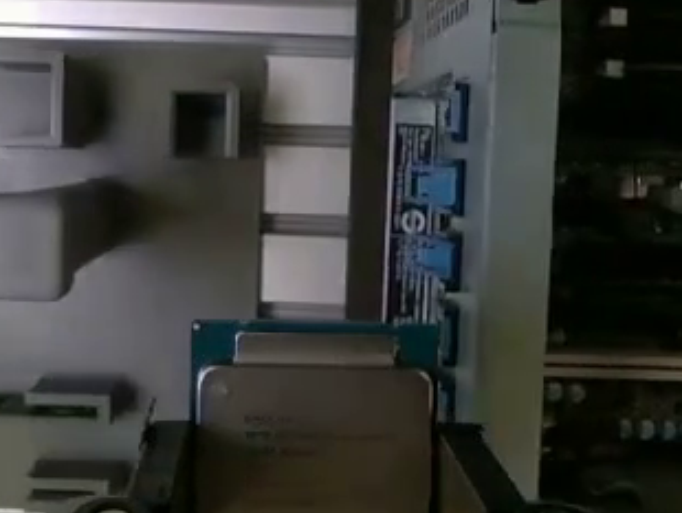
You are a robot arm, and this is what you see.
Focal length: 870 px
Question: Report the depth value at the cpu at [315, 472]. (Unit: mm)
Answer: 161

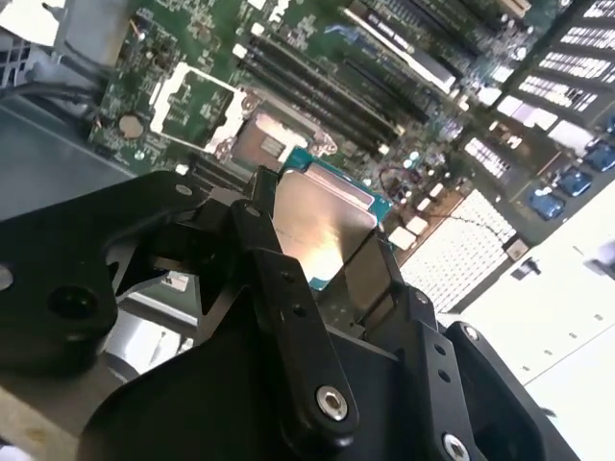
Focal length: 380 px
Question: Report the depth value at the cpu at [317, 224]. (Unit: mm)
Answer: 141

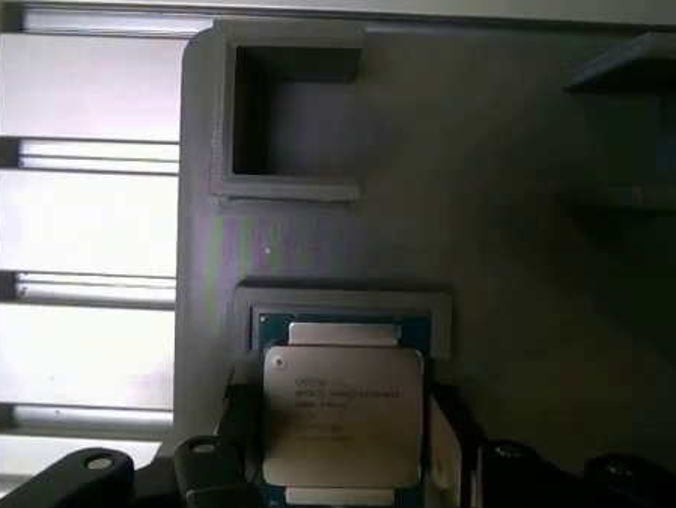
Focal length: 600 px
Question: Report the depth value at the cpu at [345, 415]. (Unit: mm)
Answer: 158

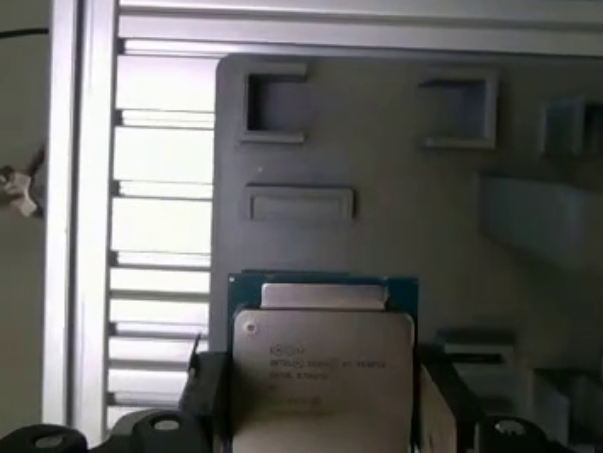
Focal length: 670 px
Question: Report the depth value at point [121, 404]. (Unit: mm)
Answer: 384

